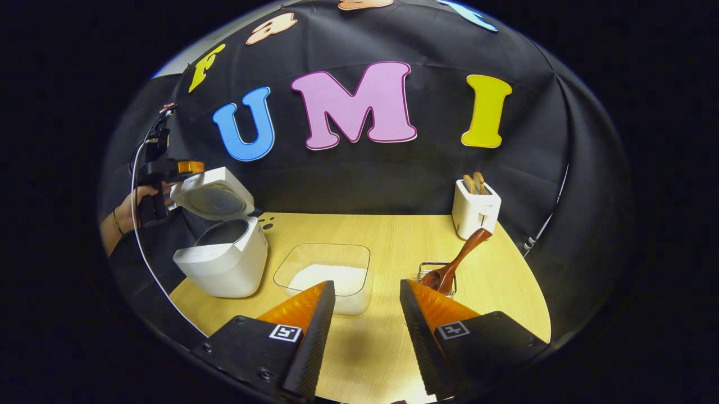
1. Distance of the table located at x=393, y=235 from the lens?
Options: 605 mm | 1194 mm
605 mm
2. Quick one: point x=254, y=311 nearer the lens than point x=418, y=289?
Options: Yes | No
No
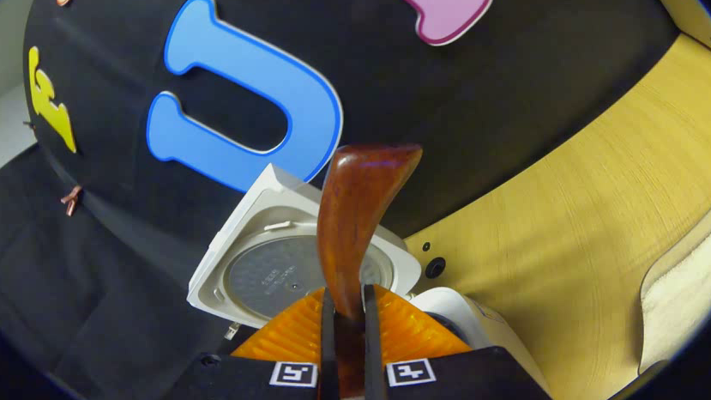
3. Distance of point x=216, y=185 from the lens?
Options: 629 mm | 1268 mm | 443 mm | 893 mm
443 mm
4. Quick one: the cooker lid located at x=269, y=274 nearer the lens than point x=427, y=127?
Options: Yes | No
Yes
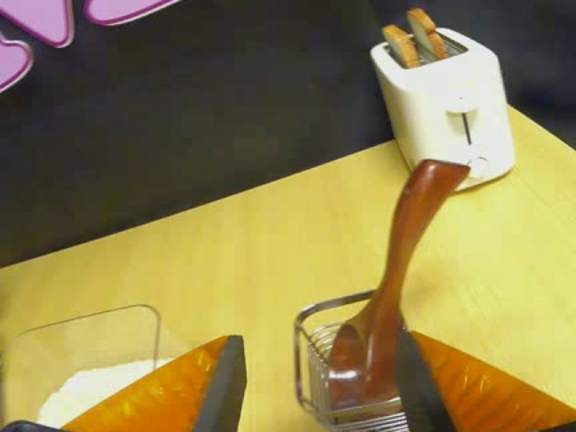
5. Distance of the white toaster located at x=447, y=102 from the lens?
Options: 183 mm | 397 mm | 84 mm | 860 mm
397 mm
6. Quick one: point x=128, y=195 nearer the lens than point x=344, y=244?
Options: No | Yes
No
